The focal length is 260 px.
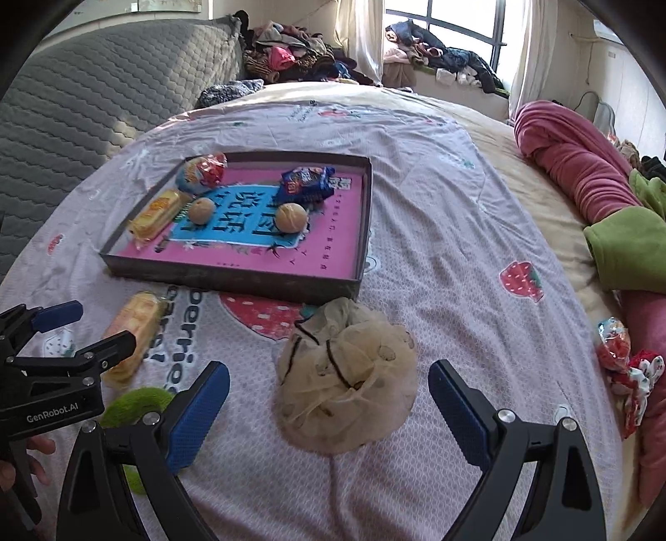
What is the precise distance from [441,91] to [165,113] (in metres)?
2.43

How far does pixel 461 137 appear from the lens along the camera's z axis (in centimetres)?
50.6

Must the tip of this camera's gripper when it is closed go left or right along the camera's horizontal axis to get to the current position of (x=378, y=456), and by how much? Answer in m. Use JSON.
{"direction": "right", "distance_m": 0.028}

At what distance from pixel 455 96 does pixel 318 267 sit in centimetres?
277.0

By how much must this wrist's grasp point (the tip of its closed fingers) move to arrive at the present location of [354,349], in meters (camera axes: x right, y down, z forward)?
(0.011, -0.005, 0.004)

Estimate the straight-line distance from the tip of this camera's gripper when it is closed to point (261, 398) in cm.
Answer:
6.2

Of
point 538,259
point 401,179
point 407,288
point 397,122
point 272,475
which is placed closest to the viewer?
point 272,475

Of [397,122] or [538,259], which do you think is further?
[397,122]

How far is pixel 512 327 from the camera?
18.9 centimetres

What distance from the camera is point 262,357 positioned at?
0.579 ft

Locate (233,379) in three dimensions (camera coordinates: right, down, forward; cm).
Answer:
(-6.8, 6.2, 16.2)

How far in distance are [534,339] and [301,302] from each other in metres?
0.22

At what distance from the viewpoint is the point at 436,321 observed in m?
0.20

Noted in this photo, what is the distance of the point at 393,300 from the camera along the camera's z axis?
0.21 meters

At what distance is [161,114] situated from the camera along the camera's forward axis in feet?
2.15

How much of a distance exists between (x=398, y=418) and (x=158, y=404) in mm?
149

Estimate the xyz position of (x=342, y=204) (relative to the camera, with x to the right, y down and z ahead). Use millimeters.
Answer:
(14, -103, 292)

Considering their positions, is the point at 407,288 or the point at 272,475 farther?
the point at 407,288

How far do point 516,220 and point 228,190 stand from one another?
1.386ft

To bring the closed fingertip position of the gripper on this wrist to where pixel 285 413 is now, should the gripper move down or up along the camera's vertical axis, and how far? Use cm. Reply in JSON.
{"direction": "down", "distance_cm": 3.4}

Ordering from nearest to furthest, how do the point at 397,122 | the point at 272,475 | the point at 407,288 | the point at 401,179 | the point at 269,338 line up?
1. the point at 272,475
2. the point at 269,338
3. the point at 407,288
4. the point at 401,179
5. the point at 397,122

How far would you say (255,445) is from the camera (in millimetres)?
132

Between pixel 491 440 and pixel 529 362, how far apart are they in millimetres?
161

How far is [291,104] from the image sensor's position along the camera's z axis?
2.035 ft

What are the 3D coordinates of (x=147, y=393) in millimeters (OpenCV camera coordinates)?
(-125, 70, 131)

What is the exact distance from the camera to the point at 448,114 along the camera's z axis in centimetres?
78.3

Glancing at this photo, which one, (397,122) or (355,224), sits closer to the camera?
(355,224)
